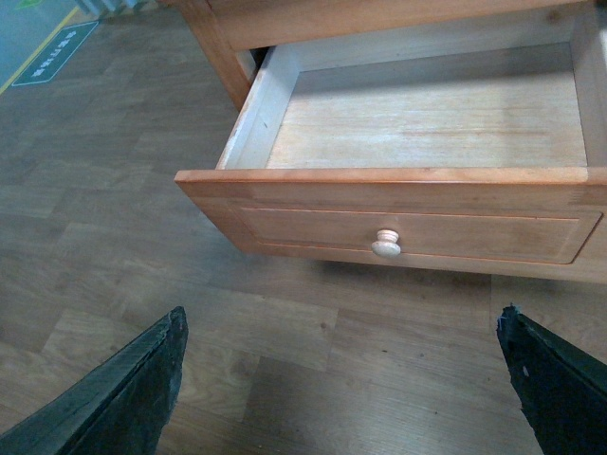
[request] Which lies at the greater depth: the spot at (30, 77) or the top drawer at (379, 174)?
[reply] the spot at (30, 77)
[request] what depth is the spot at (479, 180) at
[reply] ~24.2cm
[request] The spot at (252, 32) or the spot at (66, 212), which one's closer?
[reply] the spot at (252, 32)
